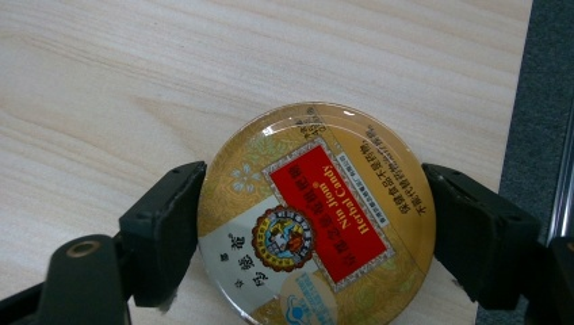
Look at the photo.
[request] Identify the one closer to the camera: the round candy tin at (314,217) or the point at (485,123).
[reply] round candy tin at (314,217)
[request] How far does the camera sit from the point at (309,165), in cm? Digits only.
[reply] 7.7
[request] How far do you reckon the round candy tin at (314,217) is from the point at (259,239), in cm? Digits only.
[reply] 1.5
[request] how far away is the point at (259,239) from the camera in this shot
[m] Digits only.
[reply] 0.073
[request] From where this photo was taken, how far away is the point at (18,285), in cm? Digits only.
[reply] 10.1
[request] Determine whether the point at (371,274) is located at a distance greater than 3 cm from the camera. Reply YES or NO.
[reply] YES.
